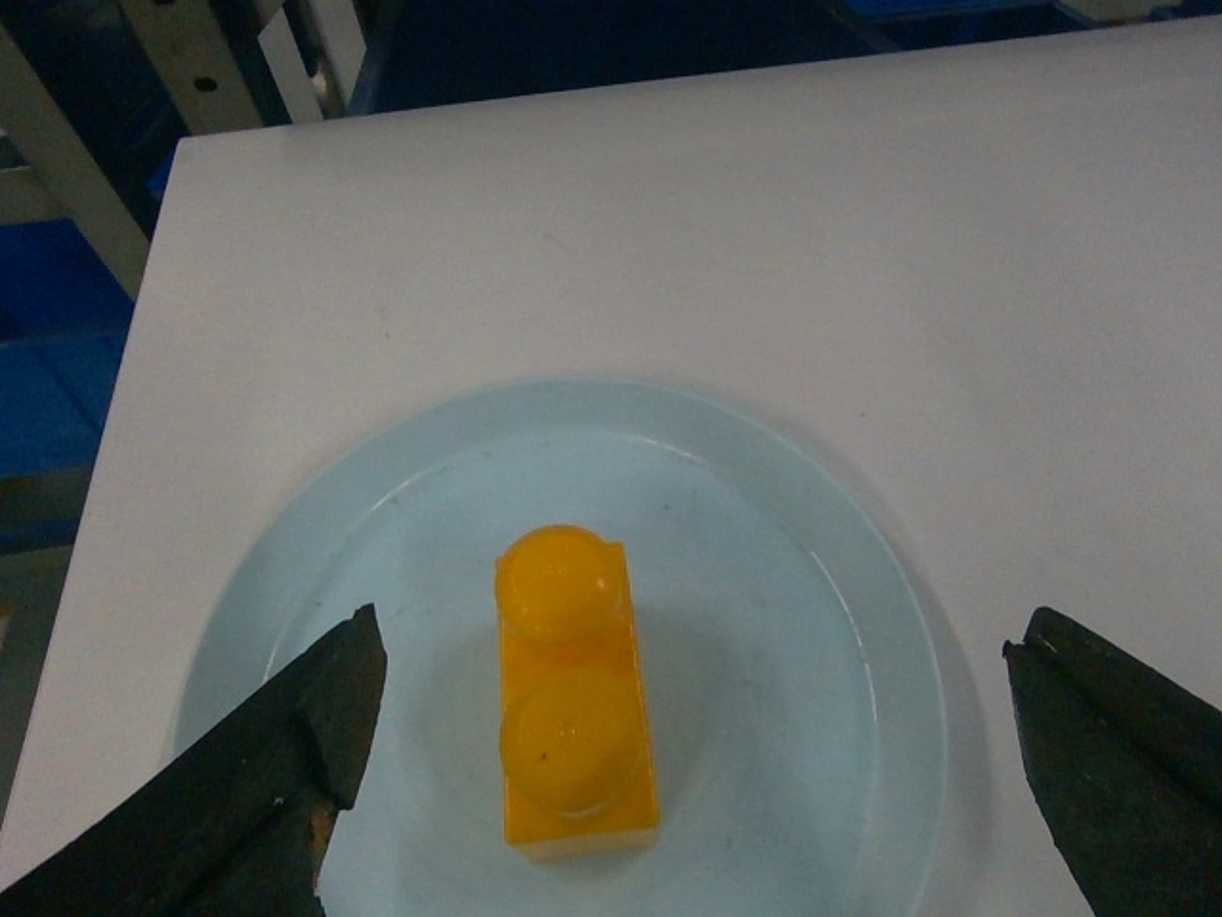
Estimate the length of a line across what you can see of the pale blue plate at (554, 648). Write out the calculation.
True size ≈ 18.4 cm
Opposite edges: (199, 648), (930, 648)
Size in pixels = 930 − 199 = 731 px
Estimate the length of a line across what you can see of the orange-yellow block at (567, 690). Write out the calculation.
True size ≈ 2.7 cm
Opposite edges: (503, 697), (642, 684)
Size in pixels = √((642 − 503)² + (697 − 684)²) = 140 px
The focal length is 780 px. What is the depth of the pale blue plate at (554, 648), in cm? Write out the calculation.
Distance = focal length × true size ÷ size in pixels = 780 × 18.4 ÷ 731 = 19.6 cm
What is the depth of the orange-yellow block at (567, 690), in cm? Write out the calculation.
Distance = focal length × true size ÷ size in pixels = 780 × 2.7 ÷ 140 = 15.0 cm
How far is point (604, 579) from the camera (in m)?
0.157
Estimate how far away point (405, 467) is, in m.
0.232
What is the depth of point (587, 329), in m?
0.275
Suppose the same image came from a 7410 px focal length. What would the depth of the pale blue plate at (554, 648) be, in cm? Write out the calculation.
Distance = focal length × true size ÷ size in pixels = 7410 × 18.4 ÷ 731 = 186.5 cm
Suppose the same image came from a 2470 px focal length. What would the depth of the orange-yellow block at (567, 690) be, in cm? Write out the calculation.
Distance = focal length × true size ÷ size in pixels = 2470 × 2.7 ÷ 140 = 47.6 cm
